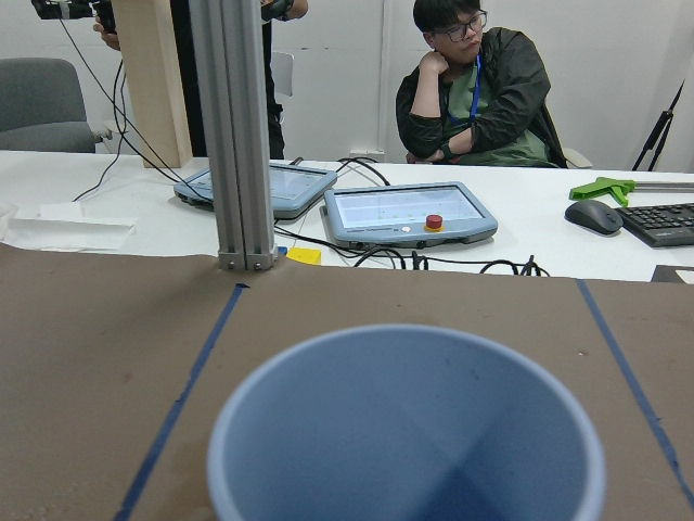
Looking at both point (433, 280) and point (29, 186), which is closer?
point (433, 280)

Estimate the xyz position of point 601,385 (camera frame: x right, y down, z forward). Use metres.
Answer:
(0.227, 0.114, 0.450)

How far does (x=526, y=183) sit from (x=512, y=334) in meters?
0.727

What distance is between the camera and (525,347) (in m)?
0.494

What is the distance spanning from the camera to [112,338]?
1.652ft

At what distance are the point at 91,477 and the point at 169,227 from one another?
649 mm

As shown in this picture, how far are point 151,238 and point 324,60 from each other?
5.563 ft

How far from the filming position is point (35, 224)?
0.930 meters

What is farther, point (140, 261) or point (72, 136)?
point (72, 136)

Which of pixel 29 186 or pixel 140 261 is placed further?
pixel 29 186

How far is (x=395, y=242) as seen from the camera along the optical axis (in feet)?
2.804

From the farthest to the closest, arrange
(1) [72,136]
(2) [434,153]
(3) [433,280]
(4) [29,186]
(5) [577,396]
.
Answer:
(1) [72,136], (2) [434,153], (4) [29,186], (3) [433,280], (5) [577,396]

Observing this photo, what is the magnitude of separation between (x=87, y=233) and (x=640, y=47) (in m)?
2.327

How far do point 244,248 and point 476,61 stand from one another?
4.342ft

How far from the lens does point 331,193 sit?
1.013 meters

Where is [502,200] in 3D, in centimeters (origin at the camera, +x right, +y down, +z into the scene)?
(32.8, -12.4, 106.6)

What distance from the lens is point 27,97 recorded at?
1900 mm

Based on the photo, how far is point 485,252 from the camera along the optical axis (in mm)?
874

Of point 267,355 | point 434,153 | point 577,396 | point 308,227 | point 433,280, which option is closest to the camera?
point 577,396

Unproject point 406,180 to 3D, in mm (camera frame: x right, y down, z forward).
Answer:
(132, -178, 1144)

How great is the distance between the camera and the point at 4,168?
122.9 cm

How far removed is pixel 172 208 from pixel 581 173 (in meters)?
0.945

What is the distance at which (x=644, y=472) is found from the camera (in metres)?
0.371
